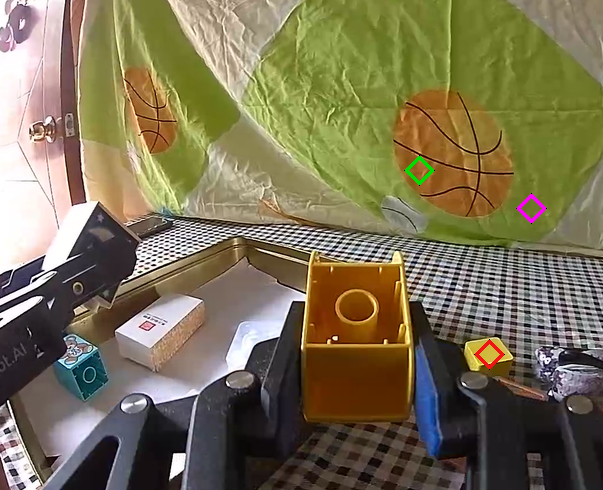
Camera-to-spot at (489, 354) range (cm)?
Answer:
22
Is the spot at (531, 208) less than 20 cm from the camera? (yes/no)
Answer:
no
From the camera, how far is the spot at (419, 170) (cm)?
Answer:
42
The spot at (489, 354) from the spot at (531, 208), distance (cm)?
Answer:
25
